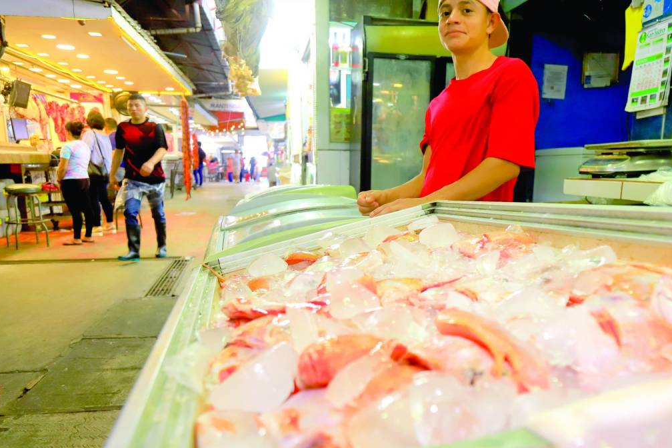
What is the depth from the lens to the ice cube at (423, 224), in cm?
168.9
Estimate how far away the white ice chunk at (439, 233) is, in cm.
142.4
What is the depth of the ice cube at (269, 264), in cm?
130.5
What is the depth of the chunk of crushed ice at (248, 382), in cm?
62.5
